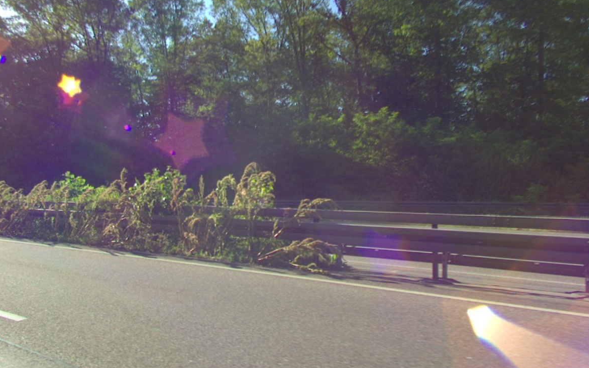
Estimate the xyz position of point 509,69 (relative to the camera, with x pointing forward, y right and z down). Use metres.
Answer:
(40.76, 15.91, -8.38)

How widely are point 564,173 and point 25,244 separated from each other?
39.8m

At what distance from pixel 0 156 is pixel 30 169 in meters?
4.96

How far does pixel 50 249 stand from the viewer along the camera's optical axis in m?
10.1

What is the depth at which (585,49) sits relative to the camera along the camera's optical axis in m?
52.0

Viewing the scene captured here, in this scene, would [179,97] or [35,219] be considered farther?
[179,97]

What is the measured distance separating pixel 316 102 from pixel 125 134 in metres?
23.5

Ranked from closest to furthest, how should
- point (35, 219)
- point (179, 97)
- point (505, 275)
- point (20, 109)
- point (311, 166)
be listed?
point (505, 275), point (35, 219), point (311, 166), point (20, 109), point (179, 97)

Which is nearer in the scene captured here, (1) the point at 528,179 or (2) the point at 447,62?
(1) the point at 528,179

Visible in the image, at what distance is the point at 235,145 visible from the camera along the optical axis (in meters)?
40.0

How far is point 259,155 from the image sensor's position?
36.5 metres

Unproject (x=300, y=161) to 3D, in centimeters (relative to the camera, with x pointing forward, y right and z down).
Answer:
(3747, 34, -162)

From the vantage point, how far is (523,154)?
36.4 meters

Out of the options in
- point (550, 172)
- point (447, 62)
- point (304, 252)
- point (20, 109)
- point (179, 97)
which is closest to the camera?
point (304, 252)

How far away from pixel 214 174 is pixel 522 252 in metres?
34.0

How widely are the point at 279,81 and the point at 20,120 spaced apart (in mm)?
25645

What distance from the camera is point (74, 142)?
4434 cm

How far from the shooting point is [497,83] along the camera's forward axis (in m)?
41.8

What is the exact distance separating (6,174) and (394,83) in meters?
37.9

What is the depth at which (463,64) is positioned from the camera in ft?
167

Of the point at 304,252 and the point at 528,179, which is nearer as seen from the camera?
the point at 304,252

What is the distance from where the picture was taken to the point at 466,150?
3874 centimetres

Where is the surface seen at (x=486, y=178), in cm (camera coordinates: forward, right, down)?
(3471, 1213, -38)
